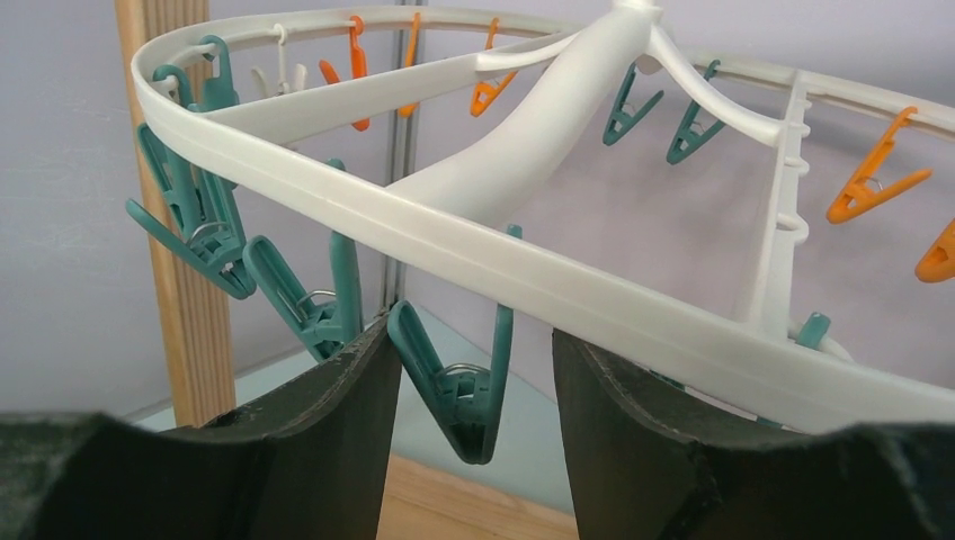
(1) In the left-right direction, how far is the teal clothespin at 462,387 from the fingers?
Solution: Left 0.4 centimeters
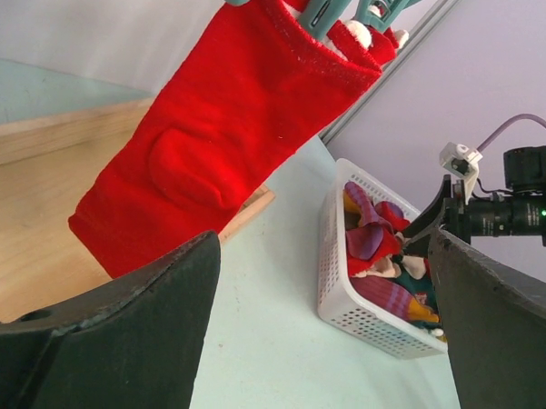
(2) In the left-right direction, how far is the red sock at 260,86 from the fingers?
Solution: Left 3.5 centimeters
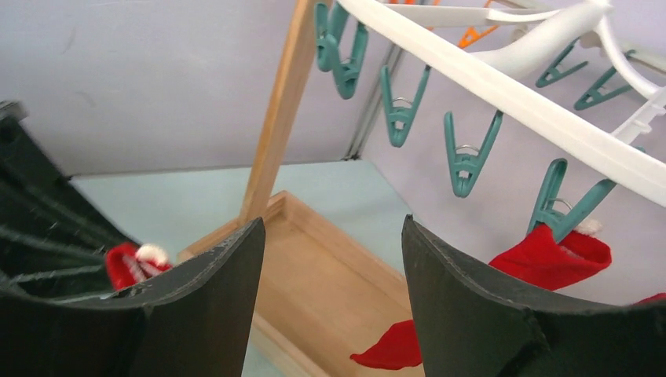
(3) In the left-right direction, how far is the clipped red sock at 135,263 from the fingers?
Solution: Left 9.8 centimeters
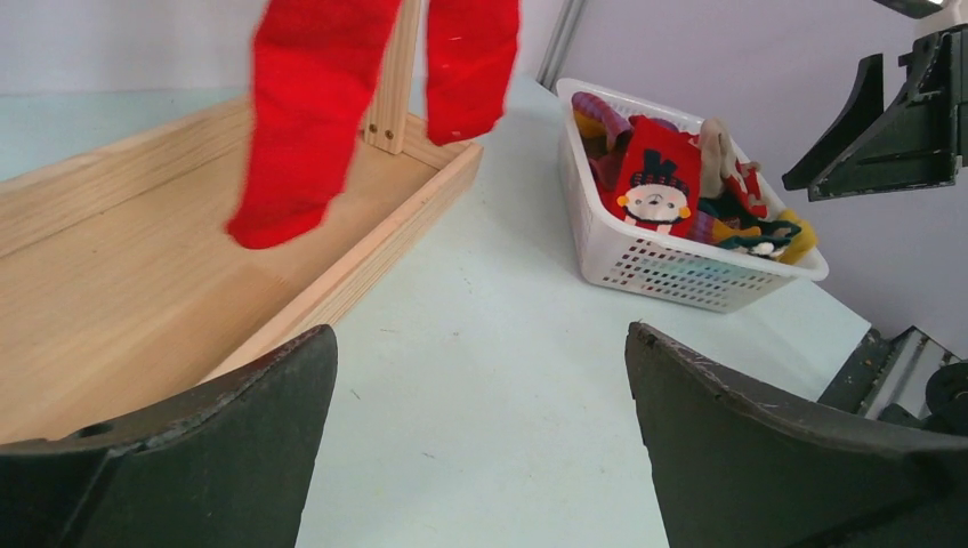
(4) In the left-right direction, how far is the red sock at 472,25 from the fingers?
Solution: Left 0.6 centimeters
